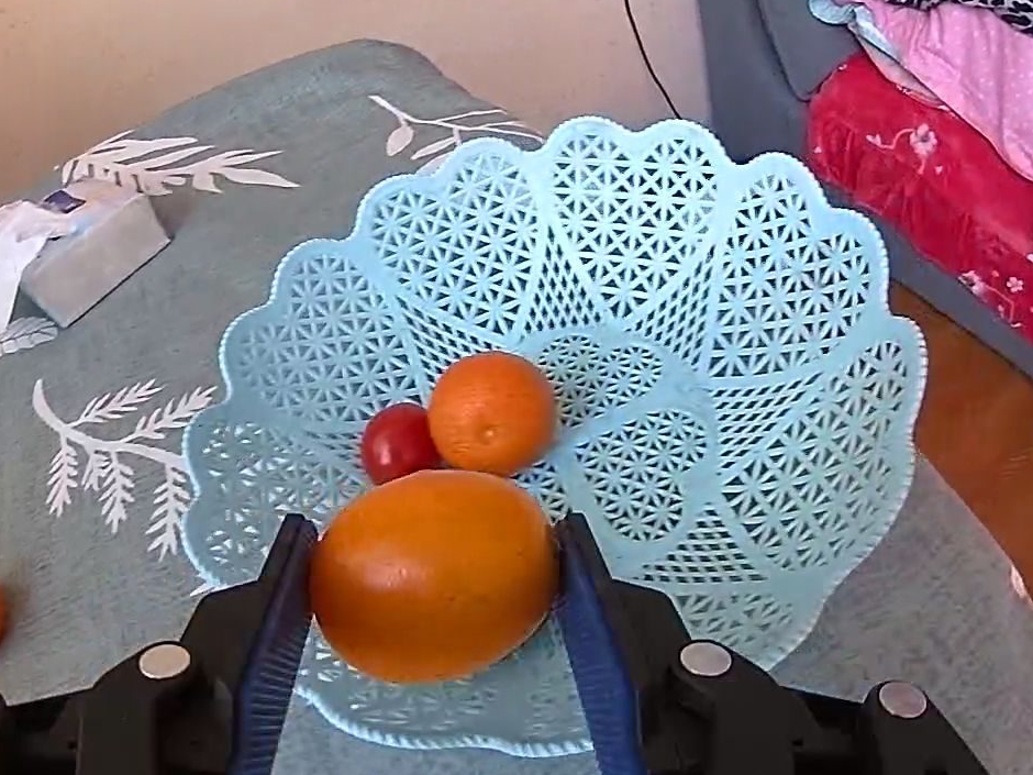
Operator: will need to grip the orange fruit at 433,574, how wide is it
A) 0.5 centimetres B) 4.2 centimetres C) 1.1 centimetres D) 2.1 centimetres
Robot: B
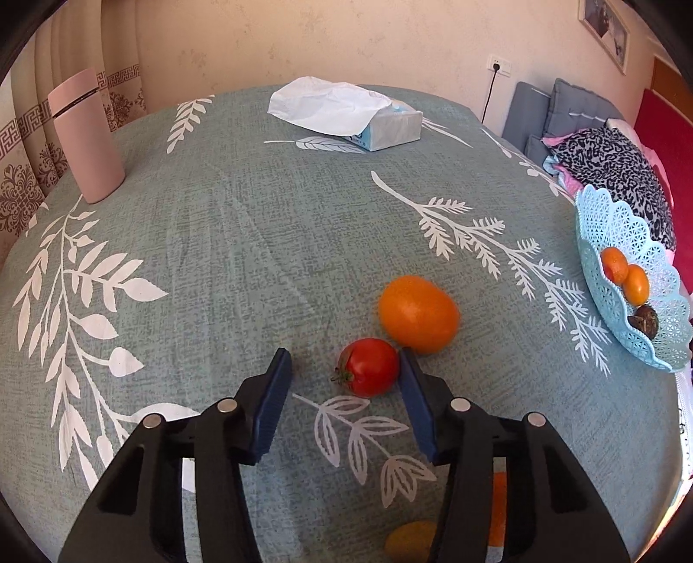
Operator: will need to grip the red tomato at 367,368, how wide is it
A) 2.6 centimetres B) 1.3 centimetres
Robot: A
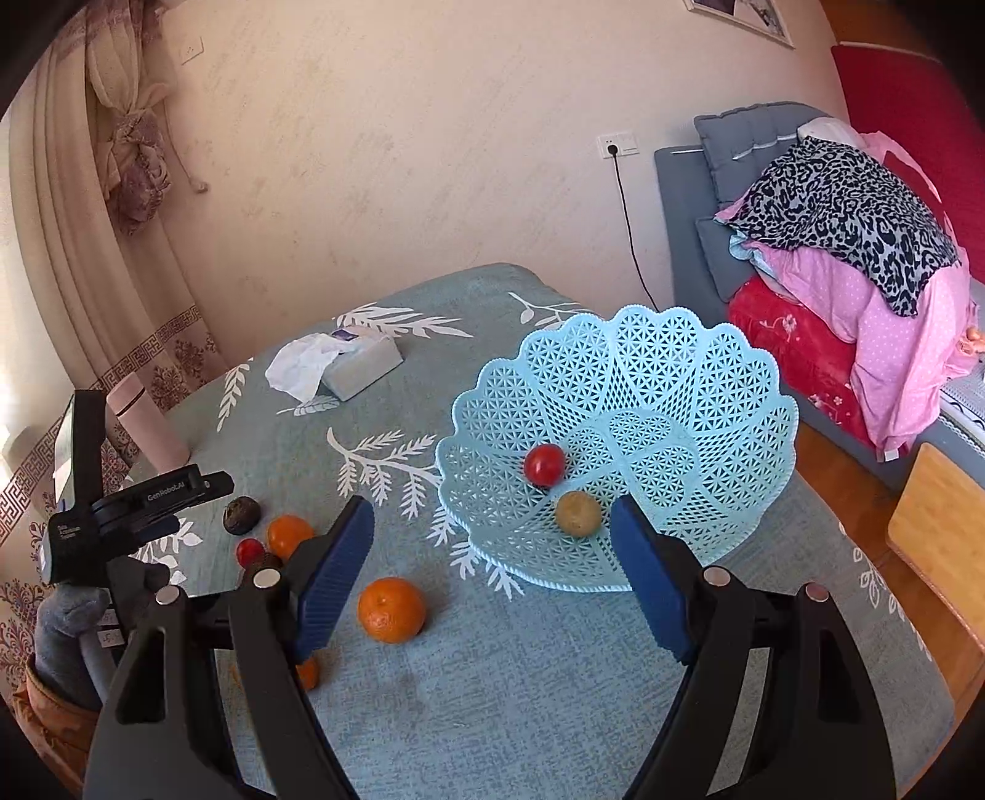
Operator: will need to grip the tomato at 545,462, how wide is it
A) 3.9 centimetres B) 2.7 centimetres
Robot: B
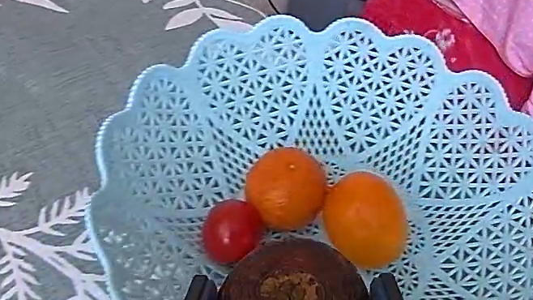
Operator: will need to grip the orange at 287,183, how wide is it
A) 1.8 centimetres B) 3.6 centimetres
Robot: B
